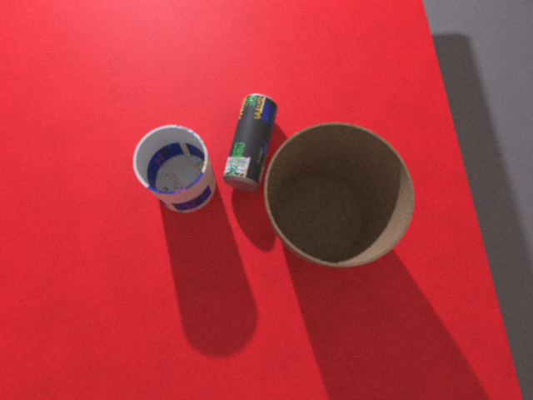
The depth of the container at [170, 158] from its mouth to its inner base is 9 cm.
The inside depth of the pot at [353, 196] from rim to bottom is 13 cm.
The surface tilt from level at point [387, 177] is 84°.
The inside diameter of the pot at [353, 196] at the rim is 16 cm.
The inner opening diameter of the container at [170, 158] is 8 cm.
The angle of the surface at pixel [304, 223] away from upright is 90°.
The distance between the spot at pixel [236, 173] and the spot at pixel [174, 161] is 11 cm.
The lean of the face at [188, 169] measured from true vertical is 90°.
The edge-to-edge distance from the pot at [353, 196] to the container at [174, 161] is 8 cm.
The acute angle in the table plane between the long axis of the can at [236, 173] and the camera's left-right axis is 77°.
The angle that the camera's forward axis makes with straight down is 15°.
